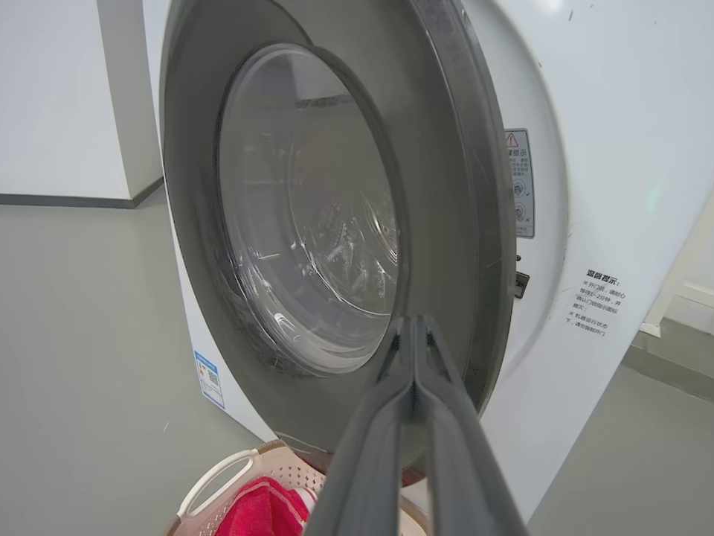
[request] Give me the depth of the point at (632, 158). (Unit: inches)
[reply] about 8.5 in
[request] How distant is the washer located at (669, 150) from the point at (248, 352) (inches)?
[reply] about 18.2 in
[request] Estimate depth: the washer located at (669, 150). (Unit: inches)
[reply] about 8.0 in
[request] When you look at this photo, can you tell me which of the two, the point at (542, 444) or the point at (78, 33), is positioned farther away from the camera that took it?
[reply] the point at (78, 33)
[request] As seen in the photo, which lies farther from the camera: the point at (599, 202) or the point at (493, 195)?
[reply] the point at (599, 202)
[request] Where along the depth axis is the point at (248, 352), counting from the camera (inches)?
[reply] about 18.7 in
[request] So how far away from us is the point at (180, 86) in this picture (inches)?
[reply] about 16.2 in
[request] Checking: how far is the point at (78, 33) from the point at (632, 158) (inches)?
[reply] about 68.9 in
